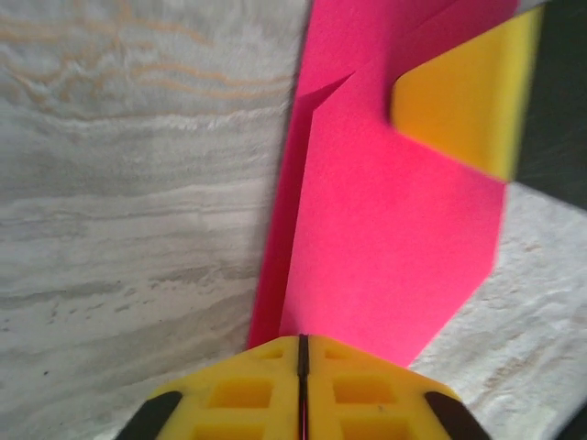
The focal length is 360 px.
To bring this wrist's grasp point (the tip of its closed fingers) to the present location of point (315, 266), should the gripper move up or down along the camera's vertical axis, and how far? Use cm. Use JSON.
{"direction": "up", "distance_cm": 2.2}

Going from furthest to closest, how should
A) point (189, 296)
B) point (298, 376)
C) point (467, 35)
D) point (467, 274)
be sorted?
point (467, 274), point (467, 35), point (189, 296), point (298, 376)

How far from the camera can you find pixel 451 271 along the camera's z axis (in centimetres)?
13.8

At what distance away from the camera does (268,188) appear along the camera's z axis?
95mm

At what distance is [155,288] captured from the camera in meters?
0.086

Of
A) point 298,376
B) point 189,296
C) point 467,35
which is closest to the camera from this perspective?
point 298,376

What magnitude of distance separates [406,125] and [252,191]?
47 millimetres

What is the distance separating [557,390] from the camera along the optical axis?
0.222 meters

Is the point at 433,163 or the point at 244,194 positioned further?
the point at 433,163

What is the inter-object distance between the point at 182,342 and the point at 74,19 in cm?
7.5

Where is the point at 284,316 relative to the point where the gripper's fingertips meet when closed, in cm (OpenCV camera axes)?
(-0.5, -0.7, 1.0)

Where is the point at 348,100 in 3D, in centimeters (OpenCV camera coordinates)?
(1.4, -3.3, 10.0)

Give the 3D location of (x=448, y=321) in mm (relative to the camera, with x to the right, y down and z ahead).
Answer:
(62, 42, 148)

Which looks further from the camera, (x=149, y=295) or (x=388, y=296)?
(x=388, y=296)

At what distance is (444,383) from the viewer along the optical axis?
6.16 inches

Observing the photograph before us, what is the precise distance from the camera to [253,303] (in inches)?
3.94

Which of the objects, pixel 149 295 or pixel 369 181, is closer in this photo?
pixel 149 295

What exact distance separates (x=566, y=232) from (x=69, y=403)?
22.1 cm

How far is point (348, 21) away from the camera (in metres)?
0.095

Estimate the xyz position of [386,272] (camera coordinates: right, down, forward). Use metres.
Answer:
(0.029, 0.017, 0.120)

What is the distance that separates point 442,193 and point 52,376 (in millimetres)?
124

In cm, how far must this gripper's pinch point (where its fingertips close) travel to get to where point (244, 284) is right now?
2.4

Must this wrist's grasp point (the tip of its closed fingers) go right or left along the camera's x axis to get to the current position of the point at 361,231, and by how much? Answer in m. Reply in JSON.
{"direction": "right", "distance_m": 0.018}

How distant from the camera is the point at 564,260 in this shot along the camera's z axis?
19.0 centimetres

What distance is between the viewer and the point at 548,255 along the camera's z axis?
0.180m

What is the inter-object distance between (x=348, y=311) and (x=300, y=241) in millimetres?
31

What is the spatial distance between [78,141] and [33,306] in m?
0.035
